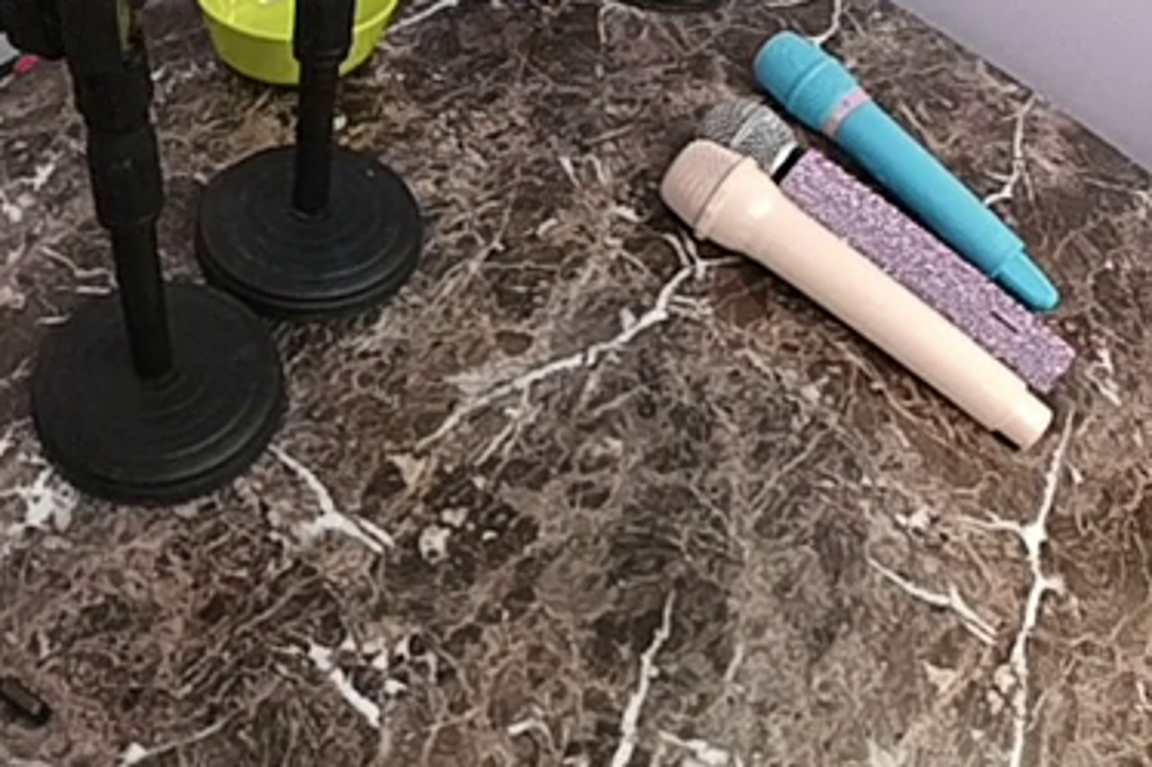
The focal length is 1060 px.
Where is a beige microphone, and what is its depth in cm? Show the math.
Pixel: (716, 189)
Opposite edges: (675, 164), (1052, 416)
Size in the image = sqrt((1052 - 675)**2 + (416 - 164)**2) = 453 px
Real size ~ 23.2 cm
Distance from the camera = focal length * real size / size in the image = 1060 * 23.2 / 453 = 54.3 cm
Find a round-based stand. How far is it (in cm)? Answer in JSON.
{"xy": [133, 442], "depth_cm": 39.3}
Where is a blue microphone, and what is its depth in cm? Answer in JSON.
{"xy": [820, 90], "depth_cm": 60.2}
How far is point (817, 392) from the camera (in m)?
0.508
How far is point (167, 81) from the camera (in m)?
0.531
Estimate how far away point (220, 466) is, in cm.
40.1
